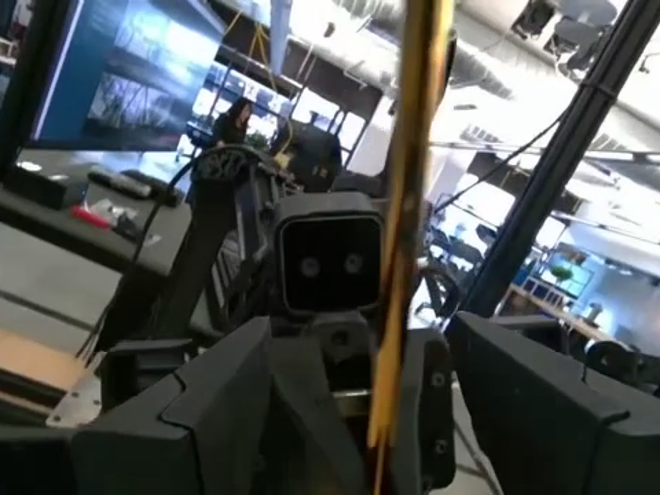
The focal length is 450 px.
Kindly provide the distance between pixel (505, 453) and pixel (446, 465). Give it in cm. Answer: approx. 9.3 cm
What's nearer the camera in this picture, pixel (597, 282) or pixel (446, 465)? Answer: pixel (446, 465)
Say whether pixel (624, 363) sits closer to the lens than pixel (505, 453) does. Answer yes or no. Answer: no
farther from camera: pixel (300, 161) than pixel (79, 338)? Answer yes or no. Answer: yes
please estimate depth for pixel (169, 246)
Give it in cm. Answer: approx. 95.1 cm
